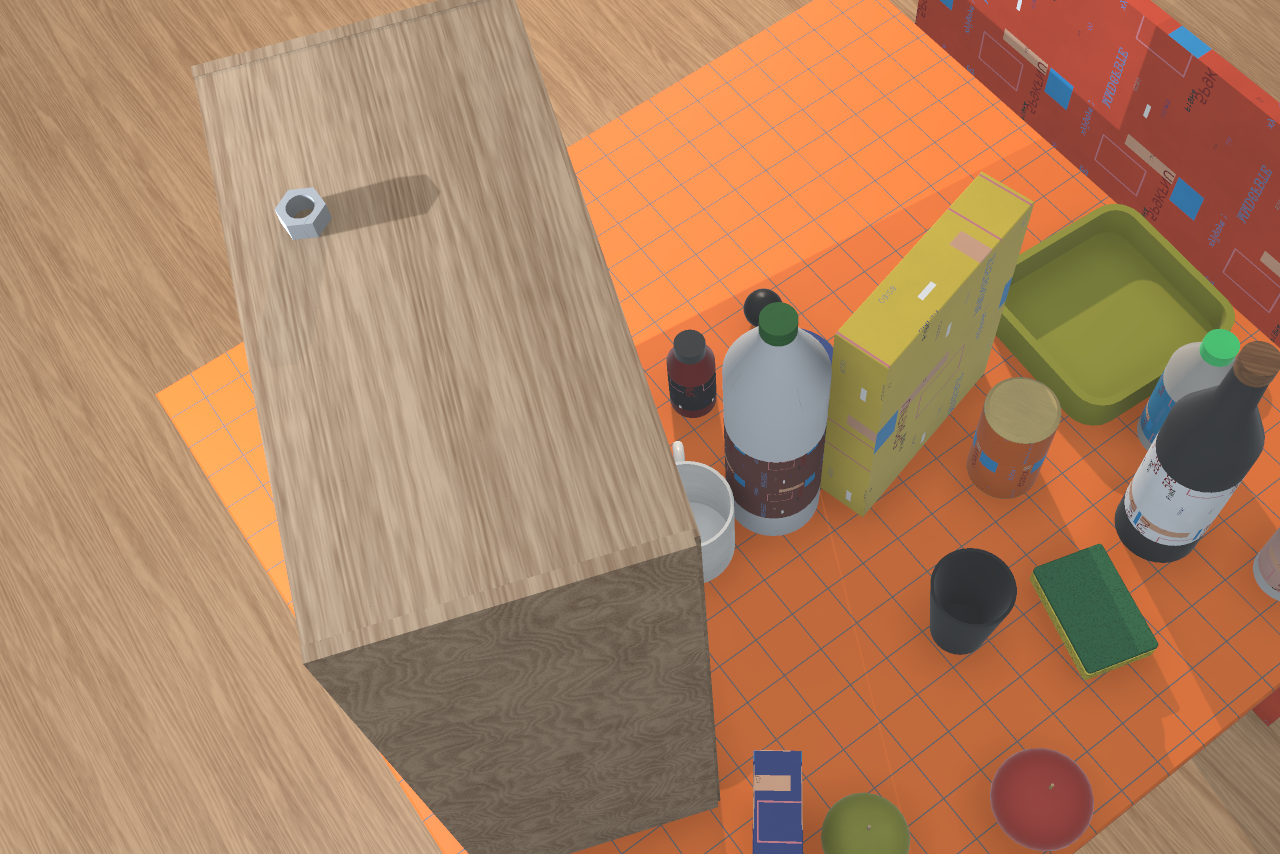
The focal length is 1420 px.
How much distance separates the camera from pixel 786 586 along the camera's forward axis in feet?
4.266

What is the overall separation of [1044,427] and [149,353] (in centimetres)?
178.2

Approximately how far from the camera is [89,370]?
8.222ft

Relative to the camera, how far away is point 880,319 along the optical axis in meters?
1.103

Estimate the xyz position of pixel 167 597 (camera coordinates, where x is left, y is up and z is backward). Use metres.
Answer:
(0.765, -0.276, -2.291)

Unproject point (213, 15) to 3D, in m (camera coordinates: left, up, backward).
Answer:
(0.871, 0.840, -2.889)

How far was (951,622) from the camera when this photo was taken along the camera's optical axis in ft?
3.855

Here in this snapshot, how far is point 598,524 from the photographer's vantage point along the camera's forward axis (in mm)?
717

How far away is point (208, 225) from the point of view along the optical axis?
2.639 metres

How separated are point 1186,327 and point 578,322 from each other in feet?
2.773

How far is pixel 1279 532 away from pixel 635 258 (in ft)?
2.198

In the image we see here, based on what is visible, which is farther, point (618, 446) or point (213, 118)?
point (213, 118)

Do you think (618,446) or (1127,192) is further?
(1127,192)

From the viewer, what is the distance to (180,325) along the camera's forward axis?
8.326 ft

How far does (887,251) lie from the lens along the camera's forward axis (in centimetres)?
146.4

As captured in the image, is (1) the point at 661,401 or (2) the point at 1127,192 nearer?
(1) the point at 661,401

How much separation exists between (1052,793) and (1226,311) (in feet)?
1.709
